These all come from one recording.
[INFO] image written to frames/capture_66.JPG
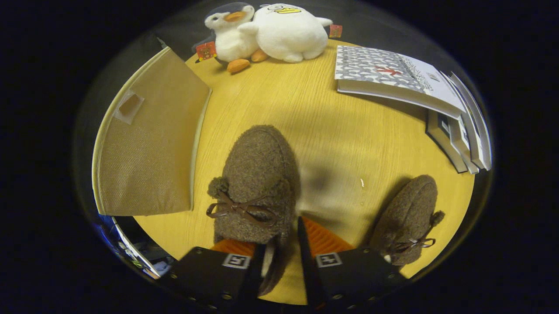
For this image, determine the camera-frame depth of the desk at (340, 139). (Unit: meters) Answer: 0.187
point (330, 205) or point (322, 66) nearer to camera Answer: point (330, 205)
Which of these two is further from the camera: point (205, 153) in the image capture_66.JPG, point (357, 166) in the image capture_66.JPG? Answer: point (205, 153) in the image capture_66.JPG
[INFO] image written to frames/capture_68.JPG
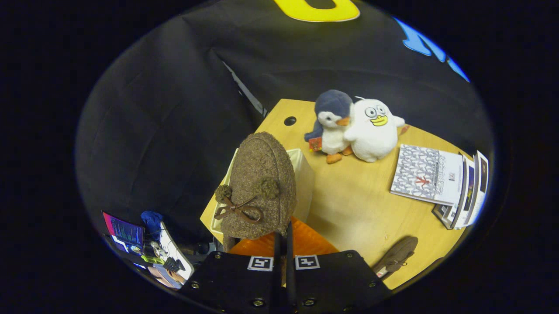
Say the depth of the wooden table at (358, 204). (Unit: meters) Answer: 0.352
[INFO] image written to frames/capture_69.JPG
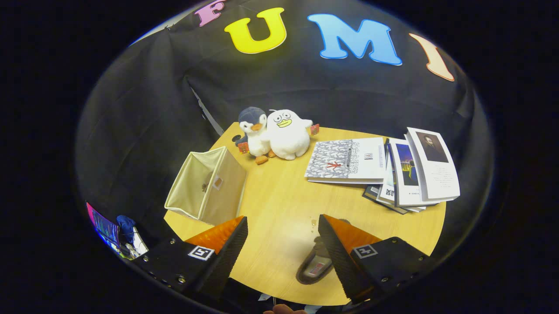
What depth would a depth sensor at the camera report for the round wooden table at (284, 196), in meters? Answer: 0.459
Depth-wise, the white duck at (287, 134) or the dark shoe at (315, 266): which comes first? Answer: dark shoe
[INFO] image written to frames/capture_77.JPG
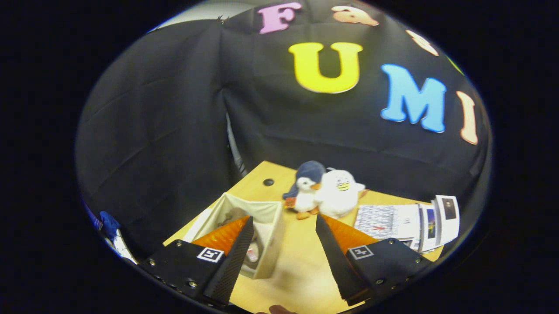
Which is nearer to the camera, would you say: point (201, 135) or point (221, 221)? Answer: point (221, 221)
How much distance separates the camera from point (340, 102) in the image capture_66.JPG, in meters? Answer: 0.197
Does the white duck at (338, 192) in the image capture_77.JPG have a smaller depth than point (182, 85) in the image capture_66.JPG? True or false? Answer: False
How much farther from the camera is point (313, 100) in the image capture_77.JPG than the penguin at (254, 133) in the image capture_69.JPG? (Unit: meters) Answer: 0.099
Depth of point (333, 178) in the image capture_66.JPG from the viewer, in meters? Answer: 0.180
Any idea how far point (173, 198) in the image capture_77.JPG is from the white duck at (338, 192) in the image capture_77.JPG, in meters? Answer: 0.931
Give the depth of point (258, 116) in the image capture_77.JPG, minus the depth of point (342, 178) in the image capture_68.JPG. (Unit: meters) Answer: 0.375
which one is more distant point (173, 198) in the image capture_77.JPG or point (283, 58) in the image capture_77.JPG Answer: point (173, 198) in the image capture_77.JPG
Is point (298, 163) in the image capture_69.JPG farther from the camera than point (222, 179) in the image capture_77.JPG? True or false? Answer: False
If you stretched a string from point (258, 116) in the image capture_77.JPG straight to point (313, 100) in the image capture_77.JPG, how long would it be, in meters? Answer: 0.347
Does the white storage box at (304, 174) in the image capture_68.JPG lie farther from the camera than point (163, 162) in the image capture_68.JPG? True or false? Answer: False
